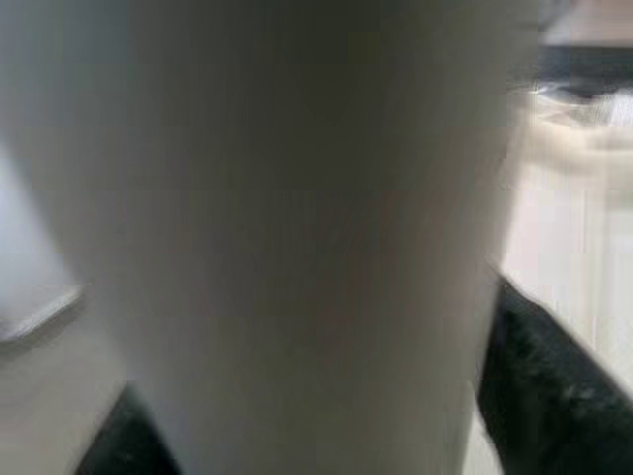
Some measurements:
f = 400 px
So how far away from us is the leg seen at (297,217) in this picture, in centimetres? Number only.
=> 5.5
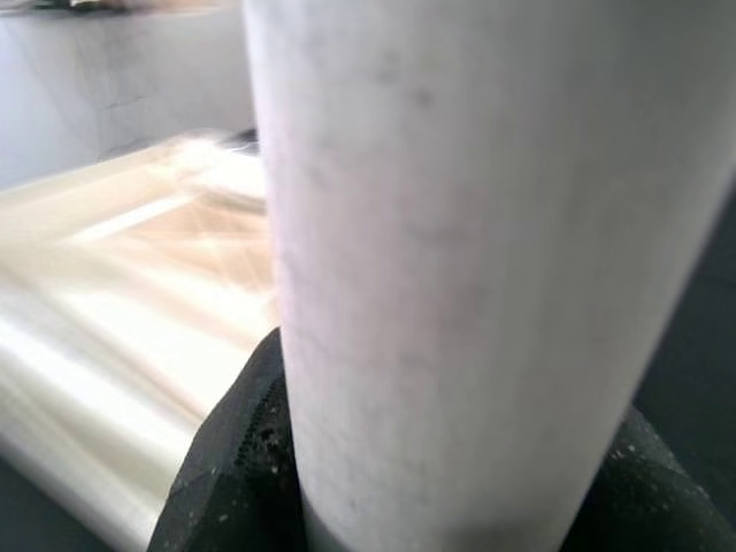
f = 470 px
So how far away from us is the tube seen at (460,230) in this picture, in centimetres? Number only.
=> 4.4
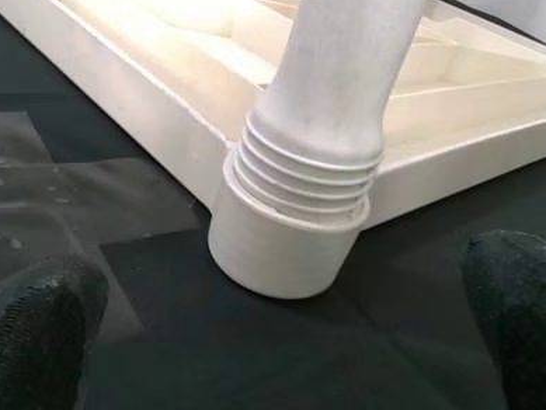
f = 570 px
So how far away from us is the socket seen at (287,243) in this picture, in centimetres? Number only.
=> 19.6
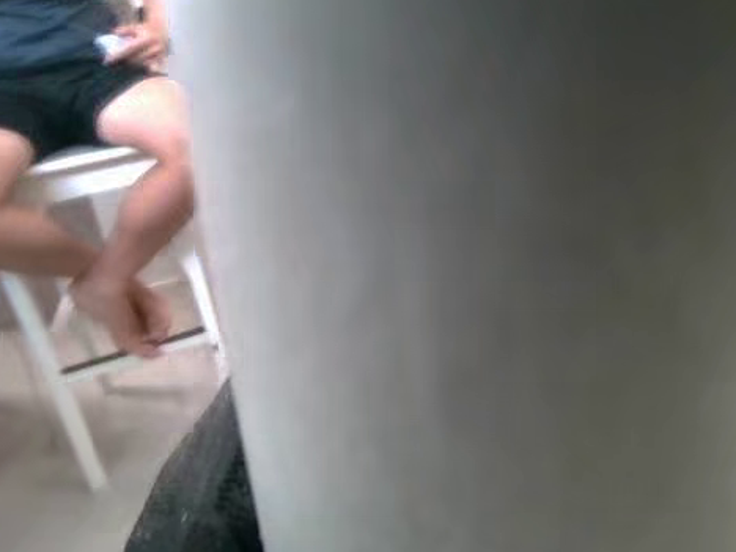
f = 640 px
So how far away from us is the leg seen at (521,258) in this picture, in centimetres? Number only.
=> 4.9
